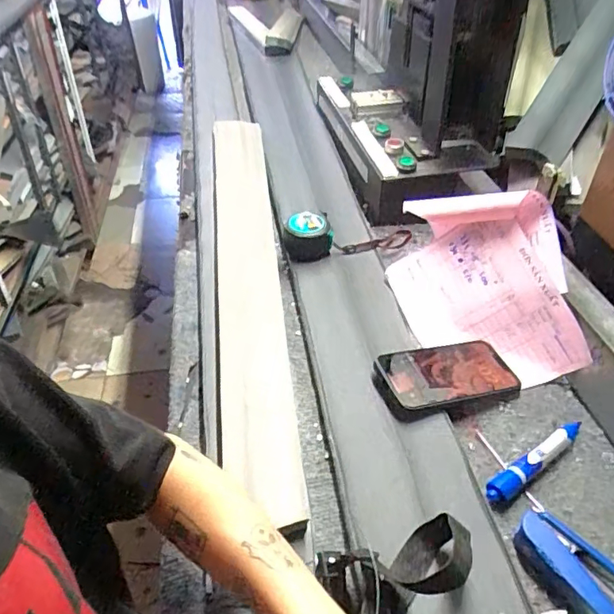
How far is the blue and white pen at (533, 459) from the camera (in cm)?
46.0
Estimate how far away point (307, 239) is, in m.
0.658
